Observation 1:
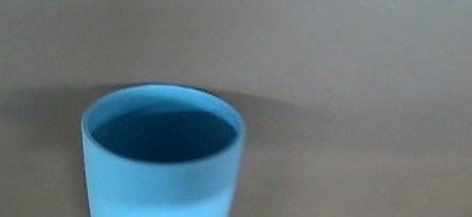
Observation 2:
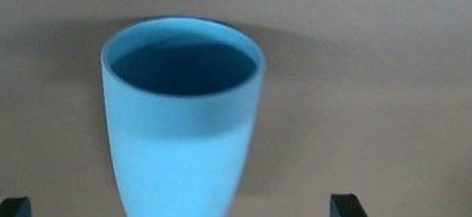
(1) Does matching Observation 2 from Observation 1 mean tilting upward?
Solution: no
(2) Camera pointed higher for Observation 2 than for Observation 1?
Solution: no
